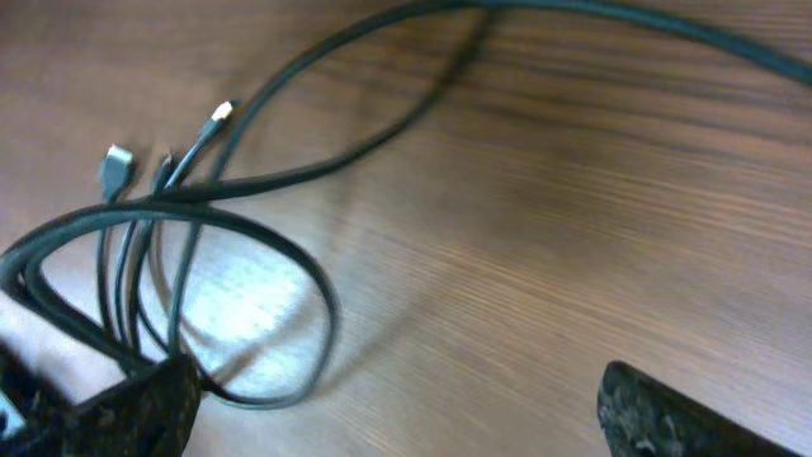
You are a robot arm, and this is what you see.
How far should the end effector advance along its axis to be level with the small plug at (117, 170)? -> About 22.5 centimetres.
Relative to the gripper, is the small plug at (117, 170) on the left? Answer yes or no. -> Yes.
